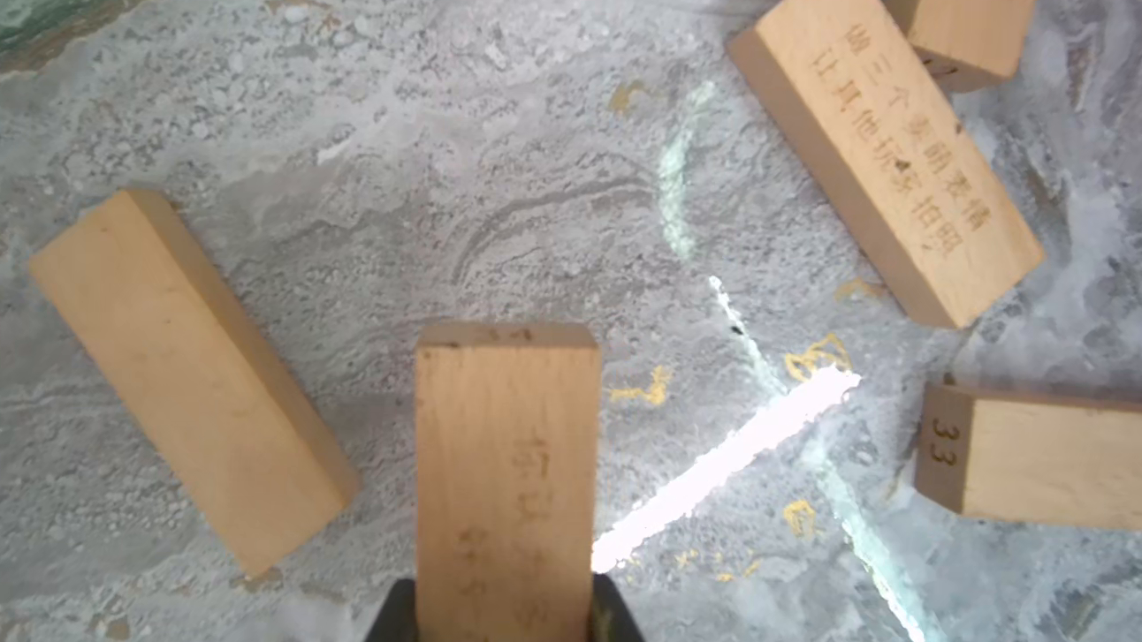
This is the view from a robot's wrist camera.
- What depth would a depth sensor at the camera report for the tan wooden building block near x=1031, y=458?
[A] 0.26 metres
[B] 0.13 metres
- B
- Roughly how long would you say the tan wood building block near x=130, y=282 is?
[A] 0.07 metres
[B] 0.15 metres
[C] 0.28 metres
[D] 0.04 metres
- A
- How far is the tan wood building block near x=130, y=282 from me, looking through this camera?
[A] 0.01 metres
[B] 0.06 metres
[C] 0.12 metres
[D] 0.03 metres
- C
